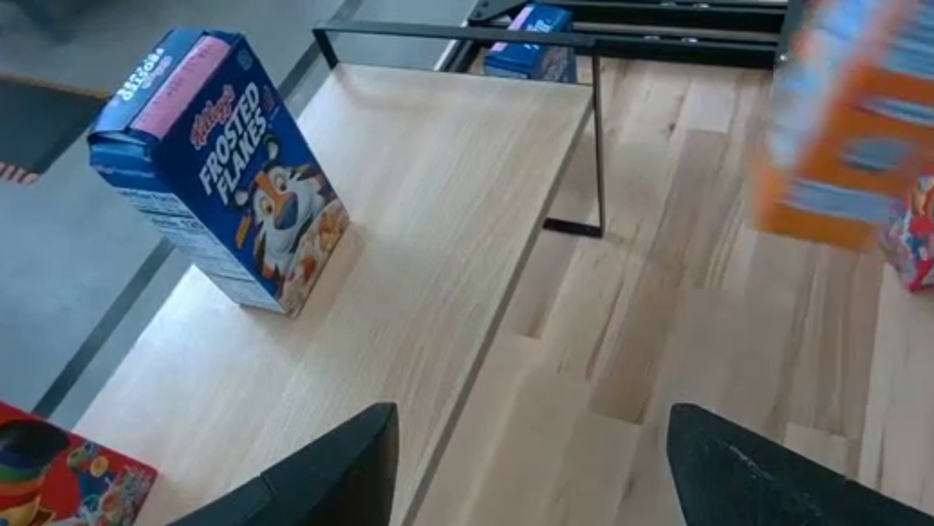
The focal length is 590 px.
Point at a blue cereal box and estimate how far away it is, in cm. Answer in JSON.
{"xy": [201, 152], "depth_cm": 23.7}
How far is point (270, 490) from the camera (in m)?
0.070
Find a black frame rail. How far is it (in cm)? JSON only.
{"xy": [553, 37], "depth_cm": 39.8}
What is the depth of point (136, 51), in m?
2.514
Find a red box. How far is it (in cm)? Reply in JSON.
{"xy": [11, 481], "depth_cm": 21.8}
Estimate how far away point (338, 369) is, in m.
0.296
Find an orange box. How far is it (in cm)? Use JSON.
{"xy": [900, 60], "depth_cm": 17.2}
